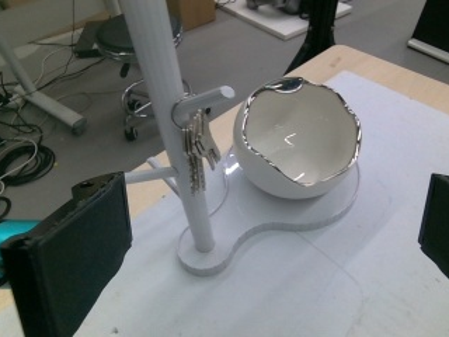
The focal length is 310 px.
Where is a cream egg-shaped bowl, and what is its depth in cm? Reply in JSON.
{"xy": [296, 124], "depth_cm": 36.4}
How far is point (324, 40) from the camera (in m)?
1.261
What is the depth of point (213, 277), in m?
0.304
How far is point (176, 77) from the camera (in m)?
0.165
